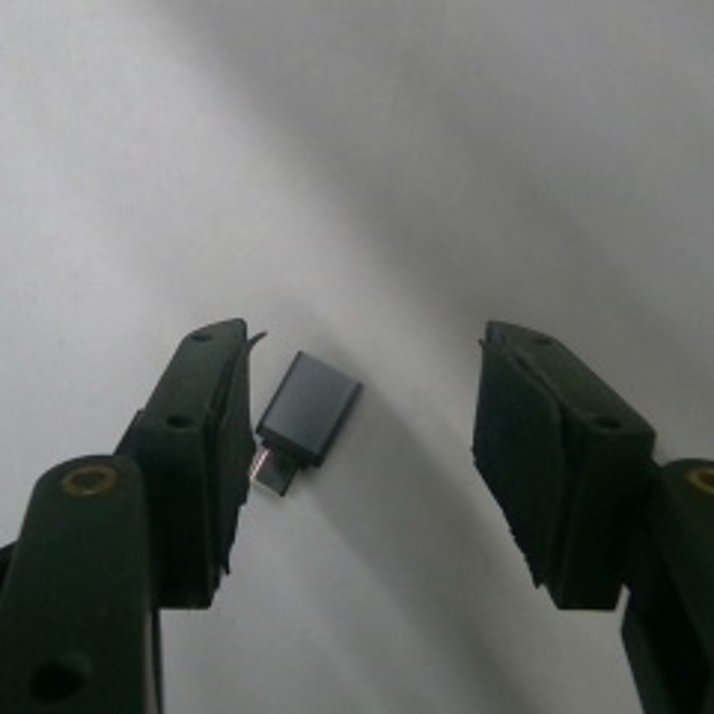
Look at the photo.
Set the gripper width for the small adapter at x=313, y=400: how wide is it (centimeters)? Close to 1.4 centimeters.
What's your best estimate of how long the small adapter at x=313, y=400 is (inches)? I'd put the small adapter at x=313, y=400 at 1.1 inches.
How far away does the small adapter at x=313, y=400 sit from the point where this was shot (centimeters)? 12.5 centimeters.
